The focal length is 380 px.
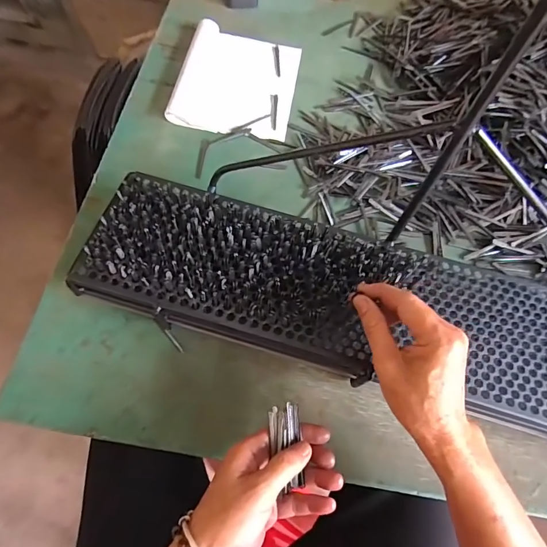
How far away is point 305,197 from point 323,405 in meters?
0.265

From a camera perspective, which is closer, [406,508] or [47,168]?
[406,508]

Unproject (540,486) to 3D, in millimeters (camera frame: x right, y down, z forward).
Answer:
(273, 218, 386)

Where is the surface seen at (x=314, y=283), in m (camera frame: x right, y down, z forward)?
(0.040, 0.010, 0.368)

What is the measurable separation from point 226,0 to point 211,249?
0.531 meters

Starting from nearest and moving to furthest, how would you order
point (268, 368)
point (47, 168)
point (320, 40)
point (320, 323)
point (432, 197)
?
point (320, 323) < point (268, 368) < point (432, 197) < point (320, 40) < point (47, 168)

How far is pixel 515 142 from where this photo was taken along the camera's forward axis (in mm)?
520

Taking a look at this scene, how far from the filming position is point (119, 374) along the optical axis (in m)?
0.398

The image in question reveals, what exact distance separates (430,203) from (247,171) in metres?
0.249

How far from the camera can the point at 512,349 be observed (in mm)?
376

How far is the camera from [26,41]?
1278 millimetres

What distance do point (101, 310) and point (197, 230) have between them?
0.489 ft

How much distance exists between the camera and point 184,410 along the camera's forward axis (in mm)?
386

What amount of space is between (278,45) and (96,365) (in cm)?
55.9

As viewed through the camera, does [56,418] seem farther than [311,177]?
No

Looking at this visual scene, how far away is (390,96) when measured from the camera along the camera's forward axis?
58.4cm

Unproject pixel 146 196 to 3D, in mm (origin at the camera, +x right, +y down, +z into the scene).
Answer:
(-133, -81, 397)

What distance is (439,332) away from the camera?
268mm

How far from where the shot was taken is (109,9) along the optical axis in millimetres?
1101

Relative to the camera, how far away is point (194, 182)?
1.666ft

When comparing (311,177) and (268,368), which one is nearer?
(268,368)

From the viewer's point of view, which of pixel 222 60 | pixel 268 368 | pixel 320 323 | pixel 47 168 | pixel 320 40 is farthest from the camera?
pixel 47 168

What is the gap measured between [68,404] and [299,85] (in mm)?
537
